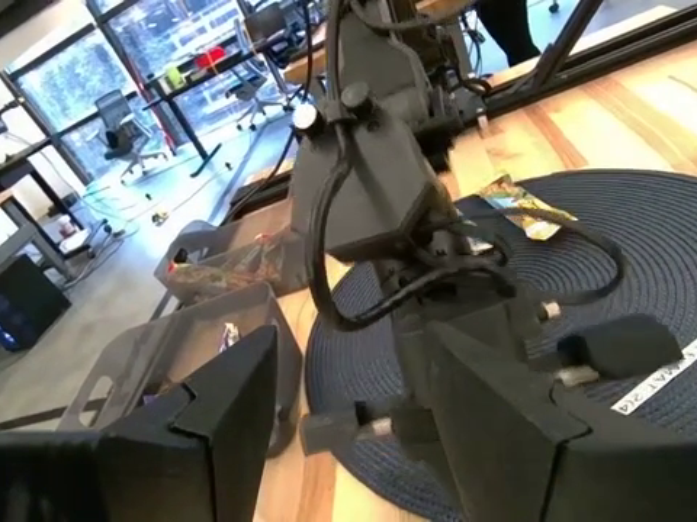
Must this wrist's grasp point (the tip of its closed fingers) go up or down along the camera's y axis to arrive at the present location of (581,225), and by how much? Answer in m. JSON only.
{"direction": "up", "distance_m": 0.051}

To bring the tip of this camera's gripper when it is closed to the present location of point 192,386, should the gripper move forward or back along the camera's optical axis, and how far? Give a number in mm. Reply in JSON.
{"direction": "back", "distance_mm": 38}

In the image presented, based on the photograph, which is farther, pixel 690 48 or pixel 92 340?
pixel 92 340

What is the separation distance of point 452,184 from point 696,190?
250mm

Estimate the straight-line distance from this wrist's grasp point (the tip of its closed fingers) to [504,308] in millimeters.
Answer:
110

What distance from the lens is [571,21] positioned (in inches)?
25.33

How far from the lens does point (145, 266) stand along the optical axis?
10.498 ft

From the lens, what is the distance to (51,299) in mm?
3162

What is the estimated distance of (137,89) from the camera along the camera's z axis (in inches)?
178.76

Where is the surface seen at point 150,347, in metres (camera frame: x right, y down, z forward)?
(-0.208, 0.091, 0.476)

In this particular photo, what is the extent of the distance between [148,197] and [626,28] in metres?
4.40

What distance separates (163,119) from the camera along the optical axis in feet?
15.16

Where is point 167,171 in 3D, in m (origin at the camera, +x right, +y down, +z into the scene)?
(-1.906, -0.941, 4.818)

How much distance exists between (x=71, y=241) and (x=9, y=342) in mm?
1321

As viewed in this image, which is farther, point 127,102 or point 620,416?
point 127,102

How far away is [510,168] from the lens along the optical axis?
22.54 inches

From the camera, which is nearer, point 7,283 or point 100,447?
point 100,447

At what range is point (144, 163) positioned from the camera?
487.4cm

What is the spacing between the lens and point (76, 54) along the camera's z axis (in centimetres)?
440.0

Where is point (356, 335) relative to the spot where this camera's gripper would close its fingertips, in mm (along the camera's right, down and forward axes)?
(5, 50, 336)

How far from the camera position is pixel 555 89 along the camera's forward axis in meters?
0.68

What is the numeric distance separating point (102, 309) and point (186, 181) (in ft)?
5.49

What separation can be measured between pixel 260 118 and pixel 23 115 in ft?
8.28

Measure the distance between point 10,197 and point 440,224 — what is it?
4.23 meters

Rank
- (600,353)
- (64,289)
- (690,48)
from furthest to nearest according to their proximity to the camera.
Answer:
(64,289) > (690,48) > (600,353)

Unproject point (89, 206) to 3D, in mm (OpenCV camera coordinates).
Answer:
(-2695, -567, 4676)

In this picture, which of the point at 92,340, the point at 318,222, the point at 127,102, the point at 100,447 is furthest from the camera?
the point at 127,102
